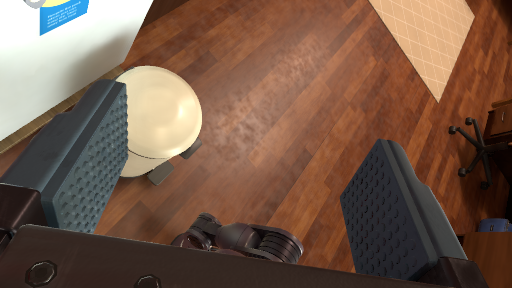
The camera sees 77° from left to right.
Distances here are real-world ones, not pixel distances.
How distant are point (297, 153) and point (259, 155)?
221 mm

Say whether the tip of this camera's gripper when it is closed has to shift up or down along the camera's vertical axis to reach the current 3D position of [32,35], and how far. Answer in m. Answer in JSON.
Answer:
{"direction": "up", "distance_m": 0.187}

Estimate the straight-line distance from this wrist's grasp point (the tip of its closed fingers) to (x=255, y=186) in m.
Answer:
1.253

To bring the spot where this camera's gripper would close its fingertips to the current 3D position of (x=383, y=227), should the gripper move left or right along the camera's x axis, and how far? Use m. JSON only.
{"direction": "right", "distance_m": 0.046}

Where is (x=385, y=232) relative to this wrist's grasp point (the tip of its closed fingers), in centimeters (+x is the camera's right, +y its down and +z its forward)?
(4.7, 2.8, -2.2)

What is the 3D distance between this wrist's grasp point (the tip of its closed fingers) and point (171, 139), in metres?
0.718

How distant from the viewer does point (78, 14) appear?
606 mm

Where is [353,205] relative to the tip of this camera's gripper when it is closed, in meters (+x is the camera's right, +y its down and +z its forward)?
(0.044, 0.024, 0.003)

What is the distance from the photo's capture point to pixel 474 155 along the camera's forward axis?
8.374ft

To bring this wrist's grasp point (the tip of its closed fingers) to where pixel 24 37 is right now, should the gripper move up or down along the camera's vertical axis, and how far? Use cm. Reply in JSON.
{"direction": "up", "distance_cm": 17.9}

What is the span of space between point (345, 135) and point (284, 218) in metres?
0.628

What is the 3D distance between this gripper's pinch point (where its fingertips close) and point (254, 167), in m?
1.264

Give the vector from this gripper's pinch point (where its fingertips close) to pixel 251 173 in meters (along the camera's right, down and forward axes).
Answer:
(-0.016, 0.124, 1.245)

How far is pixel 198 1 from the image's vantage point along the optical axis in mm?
1438

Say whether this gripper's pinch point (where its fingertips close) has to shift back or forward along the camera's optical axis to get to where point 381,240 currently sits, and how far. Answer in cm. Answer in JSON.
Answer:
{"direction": "back", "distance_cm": 2.2}

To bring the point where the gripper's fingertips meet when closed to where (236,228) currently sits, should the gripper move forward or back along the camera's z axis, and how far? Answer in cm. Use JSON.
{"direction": "forward", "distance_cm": 67.0}

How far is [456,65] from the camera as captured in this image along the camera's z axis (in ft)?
9.079

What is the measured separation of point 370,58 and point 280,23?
722 mm

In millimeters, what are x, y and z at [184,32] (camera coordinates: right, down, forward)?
(-301, -469, 1360)

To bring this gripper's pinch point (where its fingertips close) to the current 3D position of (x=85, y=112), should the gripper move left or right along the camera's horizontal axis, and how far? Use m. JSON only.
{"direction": "left", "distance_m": 0.047}
